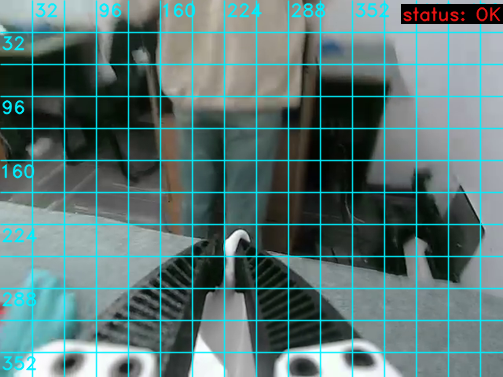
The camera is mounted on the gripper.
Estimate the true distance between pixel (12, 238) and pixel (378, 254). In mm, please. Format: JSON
{"estimate_mm": 1317}
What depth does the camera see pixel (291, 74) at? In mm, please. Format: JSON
{"estimate_mm": 920}
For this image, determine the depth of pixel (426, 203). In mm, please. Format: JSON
{"estimate_mm": 1437}
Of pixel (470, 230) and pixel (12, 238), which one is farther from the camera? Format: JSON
{"estimate": "pixel (470, 230)"}
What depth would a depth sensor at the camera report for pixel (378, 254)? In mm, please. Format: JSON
{"estimate_mm": 1502}
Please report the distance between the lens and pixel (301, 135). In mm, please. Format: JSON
{"estimate_mm": 1146}
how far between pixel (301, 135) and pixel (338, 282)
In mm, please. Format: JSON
{"estimate_mm": 700}
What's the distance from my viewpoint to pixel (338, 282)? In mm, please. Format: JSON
{"estimate_mm": 514}
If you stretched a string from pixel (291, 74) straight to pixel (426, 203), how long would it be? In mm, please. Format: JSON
{"estimate_mm": 871}
